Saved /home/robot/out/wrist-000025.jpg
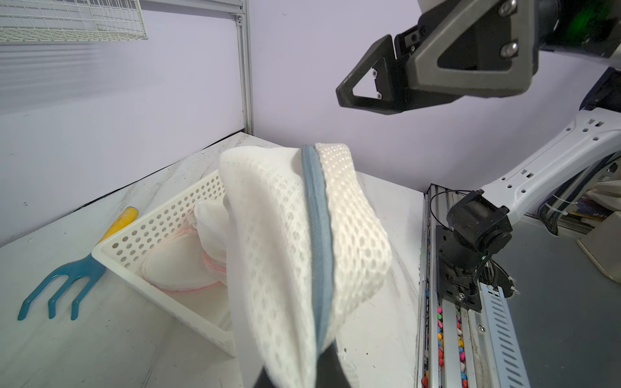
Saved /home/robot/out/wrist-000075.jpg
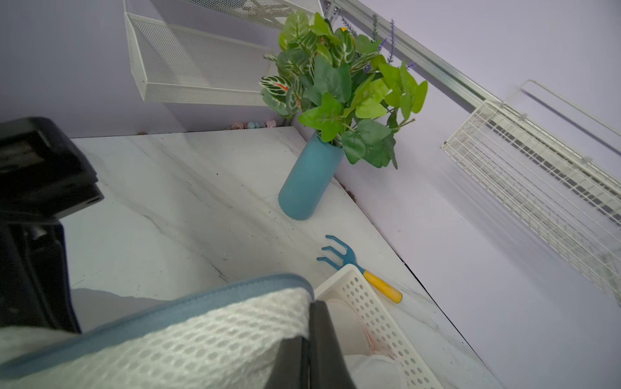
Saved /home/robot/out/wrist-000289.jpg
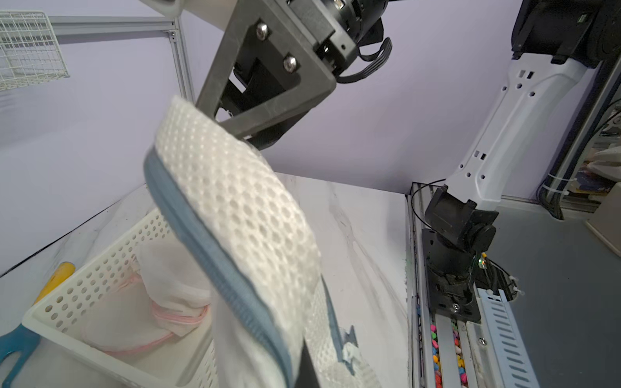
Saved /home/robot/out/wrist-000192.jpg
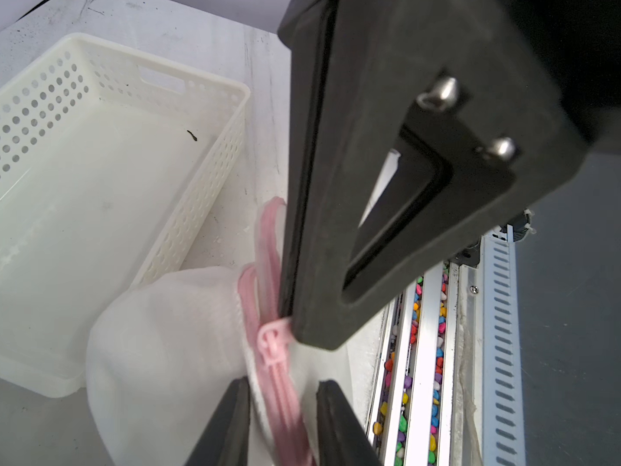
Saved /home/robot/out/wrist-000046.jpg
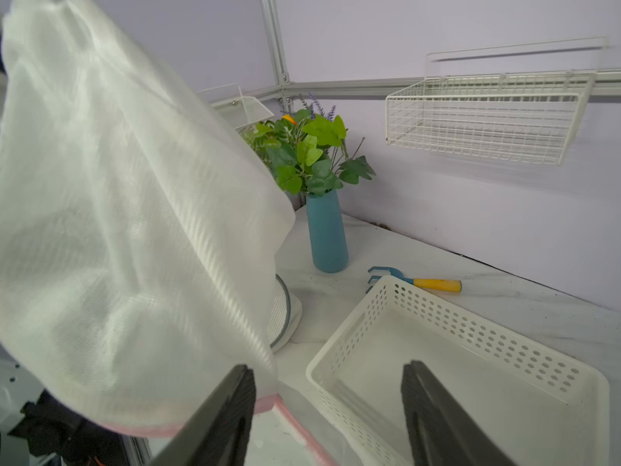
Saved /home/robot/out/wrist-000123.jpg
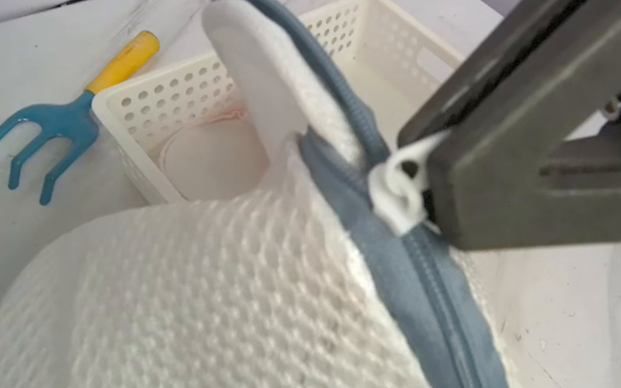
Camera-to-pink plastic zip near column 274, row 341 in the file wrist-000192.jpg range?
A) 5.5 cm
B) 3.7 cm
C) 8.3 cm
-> C
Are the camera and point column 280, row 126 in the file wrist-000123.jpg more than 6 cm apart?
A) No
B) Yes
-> B
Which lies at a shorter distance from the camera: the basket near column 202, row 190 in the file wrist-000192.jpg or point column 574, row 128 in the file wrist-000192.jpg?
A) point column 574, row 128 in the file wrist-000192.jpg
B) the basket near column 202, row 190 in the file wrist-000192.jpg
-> A
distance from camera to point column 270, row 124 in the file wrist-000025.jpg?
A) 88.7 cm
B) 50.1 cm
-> A
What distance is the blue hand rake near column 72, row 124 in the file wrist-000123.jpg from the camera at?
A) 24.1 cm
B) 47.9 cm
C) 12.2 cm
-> B
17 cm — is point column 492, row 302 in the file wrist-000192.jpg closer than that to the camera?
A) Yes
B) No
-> B
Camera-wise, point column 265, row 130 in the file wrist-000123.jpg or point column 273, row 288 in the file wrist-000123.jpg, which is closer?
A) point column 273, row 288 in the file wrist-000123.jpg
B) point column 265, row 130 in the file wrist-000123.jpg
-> A
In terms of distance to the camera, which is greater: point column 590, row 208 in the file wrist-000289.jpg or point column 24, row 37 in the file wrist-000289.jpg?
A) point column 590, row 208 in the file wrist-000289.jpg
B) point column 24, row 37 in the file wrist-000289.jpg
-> A
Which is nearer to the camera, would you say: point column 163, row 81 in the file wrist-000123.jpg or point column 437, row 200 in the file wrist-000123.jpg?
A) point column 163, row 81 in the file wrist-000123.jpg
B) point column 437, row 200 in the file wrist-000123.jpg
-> B
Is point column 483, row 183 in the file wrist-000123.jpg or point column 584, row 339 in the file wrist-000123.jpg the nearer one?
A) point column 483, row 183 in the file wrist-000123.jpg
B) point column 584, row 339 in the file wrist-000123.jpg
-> A
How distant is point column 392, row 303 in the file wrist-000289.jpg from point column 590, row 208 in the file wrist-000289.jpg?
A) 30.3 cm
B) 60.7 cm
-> B
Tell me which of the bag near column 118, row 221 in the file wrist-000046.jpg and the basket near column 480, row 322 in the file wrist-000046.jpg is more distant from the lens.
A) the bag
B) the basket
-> B
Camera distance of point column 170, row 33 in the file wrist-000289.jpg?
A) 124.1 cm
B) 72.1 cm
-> B
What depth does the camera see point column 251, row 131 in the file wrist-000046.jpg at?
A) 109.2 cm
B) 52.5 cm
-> B
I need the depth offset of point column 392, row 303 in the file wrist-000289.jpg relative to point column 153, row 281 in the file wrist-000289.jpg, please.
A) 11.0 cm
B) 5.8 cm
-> A
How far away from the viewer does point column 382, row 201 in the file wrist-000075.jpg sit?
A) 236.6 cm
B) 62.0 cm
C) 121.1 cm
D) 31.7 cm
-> B
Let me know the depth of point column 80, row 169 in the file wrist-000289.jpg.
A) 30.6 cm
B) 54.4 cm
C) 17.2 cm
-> B
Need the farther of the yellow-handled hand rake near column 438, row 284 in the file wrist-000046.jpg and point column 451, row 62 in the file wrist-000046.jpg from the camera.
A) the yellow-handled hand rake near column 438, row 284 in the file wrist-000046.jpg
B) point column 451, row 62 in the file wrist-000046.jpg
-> A
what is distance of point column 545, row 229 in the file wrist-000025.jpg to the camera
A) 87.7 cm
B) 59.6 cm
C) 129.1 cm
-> B
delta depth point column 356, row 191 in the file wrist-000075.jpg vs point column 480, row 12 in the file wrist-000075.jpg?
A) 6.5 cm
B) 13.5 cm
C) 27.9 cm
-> C
